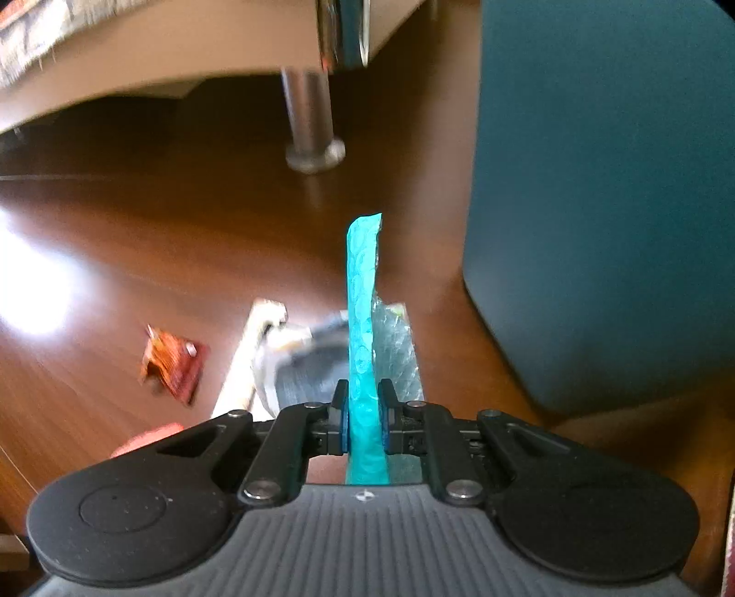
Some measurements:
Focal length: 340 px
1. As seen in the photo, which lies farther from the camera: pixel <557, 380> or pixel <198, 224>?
pixel <198, 224>
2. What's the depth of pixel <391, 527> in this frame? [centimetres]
5.0
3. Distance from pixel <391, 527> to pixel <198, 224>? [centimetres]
36.9
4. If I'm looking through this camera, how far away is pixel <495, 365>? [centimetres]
26.5
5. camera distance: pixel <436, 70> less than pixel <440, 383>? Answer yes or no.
No
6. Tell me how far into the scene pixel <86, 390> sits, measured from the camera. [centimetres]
25.3
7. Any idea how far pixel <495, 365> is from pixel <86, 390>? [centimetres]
38.2
